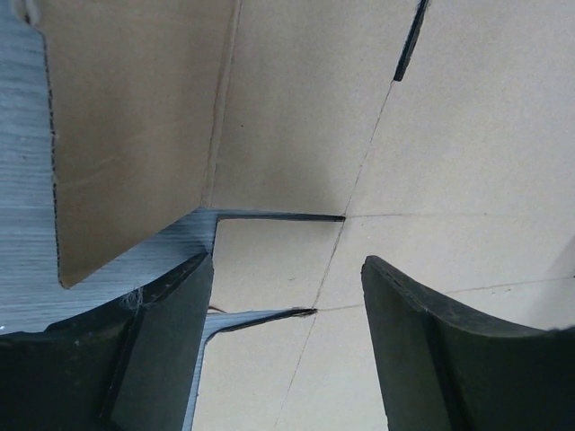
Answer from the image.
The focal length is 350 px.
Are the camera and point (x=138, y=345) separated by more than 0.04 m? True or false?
True

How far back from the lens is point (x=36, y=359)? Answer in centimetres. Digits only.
4.9

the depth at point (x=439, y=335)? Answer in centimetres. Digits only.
7.2

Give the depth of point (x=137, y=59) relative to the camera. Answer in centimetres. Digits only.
9.2

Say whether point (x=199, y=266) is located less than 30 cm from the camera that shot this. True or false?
True

